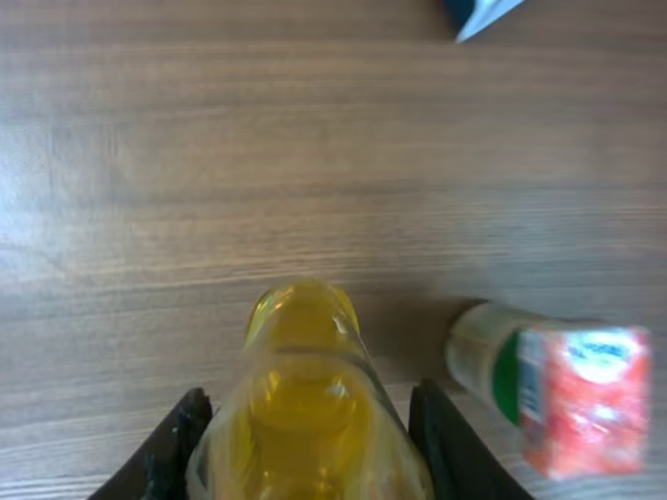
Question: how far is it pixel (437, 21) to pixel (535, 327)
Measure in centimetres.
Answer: 21.1

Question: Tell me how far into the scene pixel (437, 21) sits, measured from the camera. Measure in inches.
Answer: 12.1

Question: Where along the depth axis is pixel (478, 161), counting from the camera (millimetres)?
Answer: 320

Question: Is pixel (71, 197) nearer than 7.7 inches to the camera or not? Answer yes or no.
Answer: no

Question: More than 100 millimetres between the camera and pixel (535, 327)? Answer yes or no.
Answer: yes

